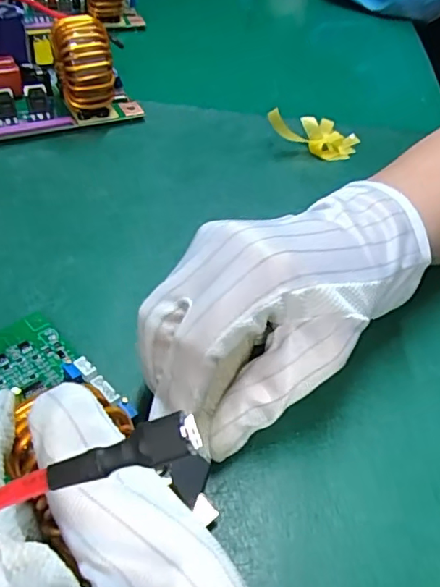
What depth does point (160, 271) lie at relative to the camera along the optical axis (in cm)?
32.0

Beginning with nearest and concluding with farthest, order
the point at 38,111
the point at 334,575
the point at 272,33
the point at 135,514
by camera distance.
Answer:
1. the point at 135,514
2. the point at 334,575
3. the point at 38,111
4. the point at 272,33

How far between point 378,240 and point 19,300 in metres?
0.19

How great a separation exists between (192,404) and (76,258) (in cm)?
14.4

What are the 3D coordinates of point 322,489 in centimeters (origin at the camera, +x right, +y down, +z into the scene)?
(4.3, 8.3, 23.4)

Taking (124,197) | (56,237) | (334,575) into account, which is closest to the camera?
(334,575)

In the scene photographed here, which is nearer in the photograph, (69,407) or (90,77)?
(69,407)

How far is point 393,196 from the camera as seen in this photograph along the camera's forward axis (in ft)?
0.88

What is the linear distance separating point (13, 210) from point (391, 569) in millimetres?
283

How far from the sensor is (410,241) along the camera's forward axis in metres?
0.26

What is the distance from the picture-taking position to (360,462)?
24.4 cm

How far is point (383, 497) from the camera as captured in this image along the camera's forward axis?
234 mm

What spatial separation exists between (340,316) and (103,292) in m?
0.14

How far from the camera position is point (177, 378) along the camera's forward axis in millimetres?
211

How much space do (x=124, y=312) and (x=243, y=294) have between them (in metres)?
0.11

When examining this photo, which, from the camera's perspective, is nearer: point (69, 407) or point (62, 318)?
point (69, 407)

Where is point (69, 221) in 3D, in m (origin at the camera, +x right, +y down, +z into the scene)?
(-0.095, -0.045, 0.340)

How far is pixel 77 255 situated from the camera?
1.049 ft

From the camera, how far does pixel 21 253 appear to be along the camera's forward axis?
1.040 ft

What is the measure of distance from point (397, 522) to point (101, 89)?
0.34m

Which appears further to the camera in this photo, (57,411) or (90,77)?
(90,77)

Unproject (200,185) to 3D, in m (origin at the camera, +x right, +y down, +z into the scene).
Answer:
(-0.014, -0.074, 0.382)

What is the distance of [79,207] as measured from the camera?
35.1cm
